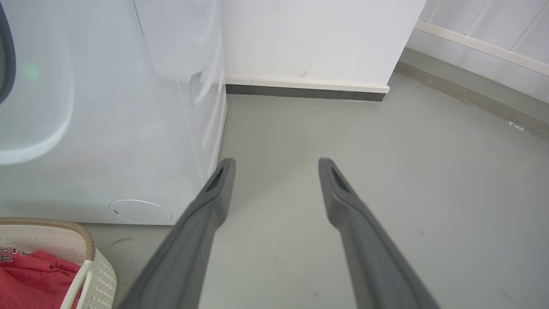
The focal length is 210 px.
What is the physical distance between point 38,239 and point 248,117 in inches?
24.46

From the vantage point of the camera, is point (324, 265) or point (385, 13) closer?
point (324, 265)

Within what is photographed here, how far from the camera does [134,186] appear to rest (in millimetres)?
346

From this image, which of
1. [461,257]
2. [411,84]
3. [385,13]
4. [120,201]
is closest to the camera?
[120,201]

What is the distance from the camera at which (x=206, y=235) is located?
7.6 cm

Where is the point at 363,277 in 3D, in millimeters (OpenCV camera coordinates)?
(27, 38, 64)

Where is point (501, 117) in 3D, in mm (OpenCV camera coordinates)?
(1052, -159, 933)

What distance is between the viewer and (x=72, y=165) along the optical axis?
303 mm

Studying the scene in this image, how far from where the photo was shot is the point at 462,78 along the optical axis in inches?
42.41

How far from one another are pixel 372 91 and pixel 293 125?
1.315 feet

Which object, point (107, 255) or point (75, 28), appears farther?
point (107, 255)

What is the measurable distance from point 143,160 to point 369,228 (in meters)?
0.32

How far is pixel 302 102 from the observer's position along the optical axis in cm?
89.4

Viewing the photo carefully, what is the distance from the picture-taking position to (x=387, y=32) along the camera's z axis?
0.75 meters

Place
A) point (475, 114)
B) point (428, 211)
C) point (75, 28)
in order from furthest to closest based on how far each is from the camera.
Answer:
point (475, 114) > point (428, 211) > point (75, 28)

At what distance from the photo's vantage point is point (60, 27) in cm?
18.6

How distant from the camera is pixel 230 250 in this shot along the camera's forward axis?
0.46 metres

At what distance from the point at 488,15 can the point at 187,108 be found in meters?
1.47

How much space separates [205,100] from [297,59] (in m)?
0.49

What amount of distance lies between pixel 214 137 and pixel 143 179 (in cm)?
25.0

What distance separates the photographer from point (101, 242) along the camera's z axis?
445 mm

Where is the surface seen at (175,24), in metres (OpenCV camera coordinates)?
(-0.122, -0.159, 0.260)

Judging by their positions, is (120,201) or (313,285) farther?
(313,285)
